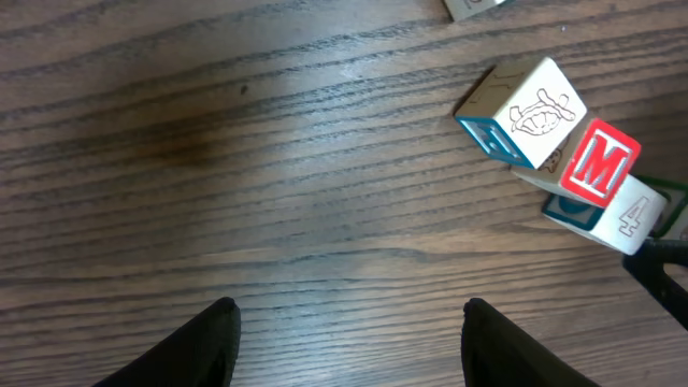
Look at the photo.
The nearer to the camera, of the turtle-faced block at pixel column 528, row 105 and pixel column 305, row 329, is the turtle-faced block at pixel column 528, row 105.
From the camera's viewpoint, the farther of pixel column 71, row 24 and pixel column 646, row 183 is pixel column 646, row 183.
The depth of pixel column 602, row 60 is 164mm.
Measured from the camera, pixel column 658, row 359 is 230mm away.
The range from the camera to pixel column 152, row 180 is 132mm.
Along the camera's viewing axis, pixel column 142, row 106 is 126mm out.
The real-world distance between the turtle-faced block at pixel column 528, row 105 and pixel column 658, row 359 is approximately 225mm.
